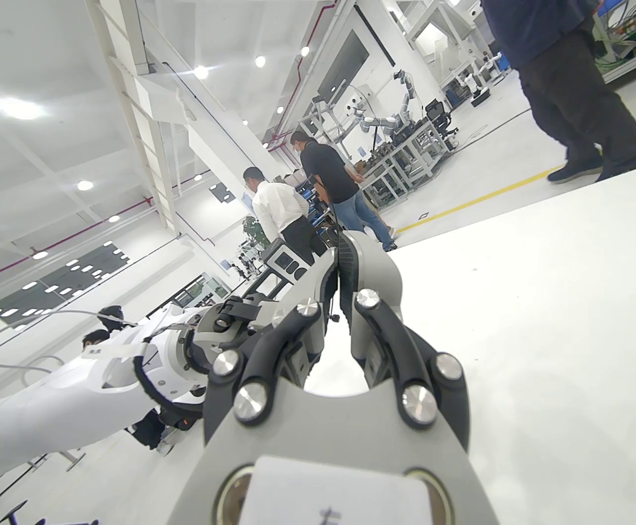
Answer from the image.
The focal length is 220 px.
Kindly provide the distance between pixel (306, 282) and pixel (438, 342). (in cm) Straight line: 30.7cm.
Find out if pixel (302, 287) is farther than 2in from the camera yep
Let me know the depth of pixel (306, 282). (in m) Around 0.108m.
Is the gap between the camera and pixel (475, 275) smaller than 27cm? nope
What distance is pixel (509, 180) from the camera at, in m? I'd say 2.021m.
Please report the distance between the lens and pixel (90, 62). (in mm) Close to 3521mm.
